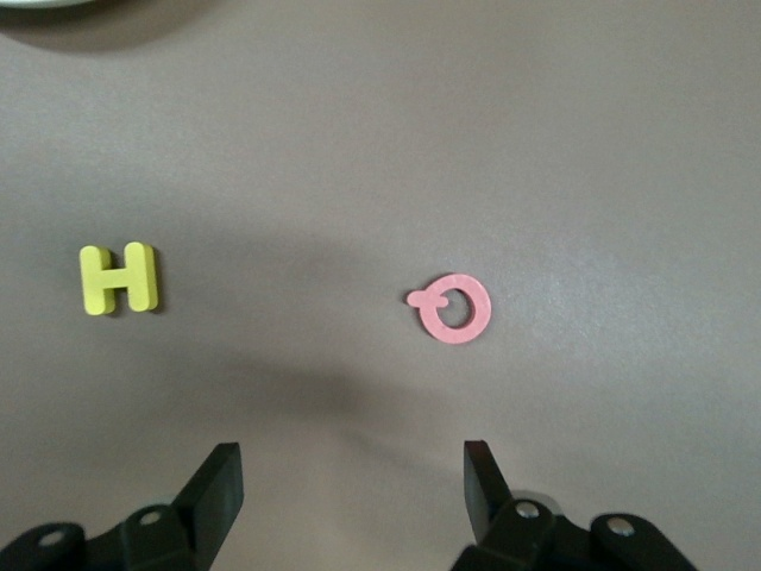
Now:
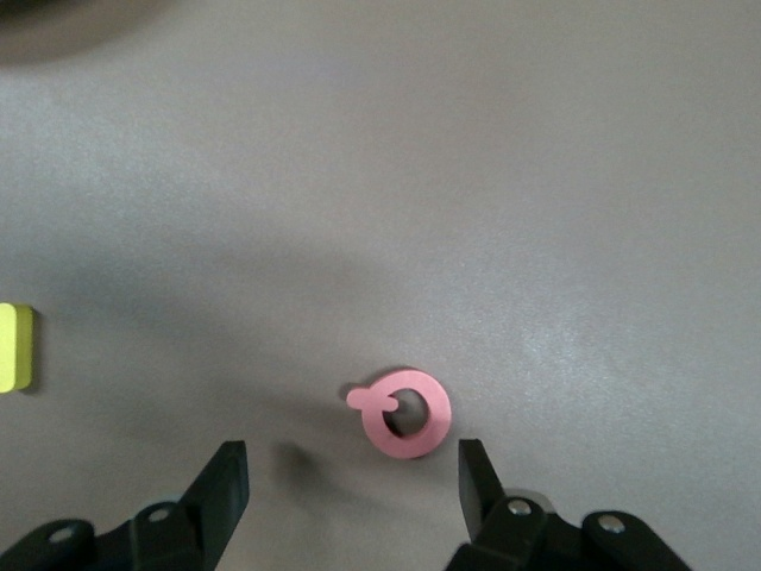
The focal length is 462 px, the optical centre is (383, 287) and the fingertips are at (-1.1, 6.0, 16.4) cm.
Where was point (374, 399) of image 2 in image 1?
[428, 299]
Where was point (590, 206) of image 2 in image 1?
[597, 130]
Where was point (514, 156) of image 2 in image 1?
[530, 93]
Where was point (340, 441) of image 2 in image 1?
[403, 333]
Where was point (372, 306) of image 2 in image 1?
[421, 226]
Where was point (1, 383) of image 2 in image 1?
[140, 304]
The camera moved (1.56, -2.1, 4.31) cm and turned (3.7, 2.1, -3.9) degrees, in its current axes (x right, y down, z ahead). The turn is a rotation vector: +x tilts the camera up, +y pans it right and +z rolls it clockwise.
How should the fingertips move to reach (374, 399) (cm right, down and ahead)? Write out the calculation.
Match in image 1: (428, 299)
Lens distortion: small
With the camera's turn undone = (428, 299) rotated by (-3.7, -2.1, 3.9) degrees = (409, 331)
Disparity in y = 331 − 399 = -68 px
Pixels from centre = 331 − 287 = 44 px
Depth = (focal length × move down − pixels from centre × move ahead) ÷ disparity = (462 × (-2.1) − 44 × 4.31) ÷ (-68) = (-970.2 − 189.64) ÷ (-68) = -1159.84 ÷ (-68) = 17.1 cm
Right of the camera = (x − centre x) × depth ÷ focal length = (374 − 383) × 17.1 ÷ 462 = -0.3 cm
Down from the camera = (y − centre y) × depth ÷ focal length = (399 − 287) × 17.1 ÷ 462 = 4.1 cm
Offset = (right, down, depth) − fingertips = (-0.3, 4.1, 17.1) − (-1.1, 6.0, 16.4) = (0.8, -1.9, 0.7) cm
If I closed now, would that point be between the fingertips? maybe
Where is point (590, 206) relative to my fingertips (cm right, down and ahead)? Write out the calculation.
Match in image 1: (597, 130)
Lens distortion: small
With the camera's turn undone = (597, 130) rotated by (-3.7, -2.1, 3.9) degrees = (582, 179)
Disparity in y = 179 − 206 = -27 px
Pixels from centre = 179 − 287 = -108 px
Depth = (focal length × move down − pixels from centre × move ahead) ÷ disparity = (462 × (-2.1) − (-108) × 4.31) ÷ (-27) = (-970.2 − (-465.48)) ÷ (-27) = -504.72 ÷ (-27) = 18.7 cm
Right of the camera = (x − centre x) × depth ÷ focal length = (590 − 383) × 18.7 ÷ 462 = 8.4 cm
Down from the camera = (y − centre y) × depth ÷ focal length = (206 − 287) × 18.7 ÷ 462 = -3.3 cm
Offset = (right, down, depth) − fingertips = (8.4, -3.3, 18.7) − (-1.1, 6.0, 16.4) = (9.5, -9.3, 2.3) cm
If I closed now, would that point be between the fingertips? no
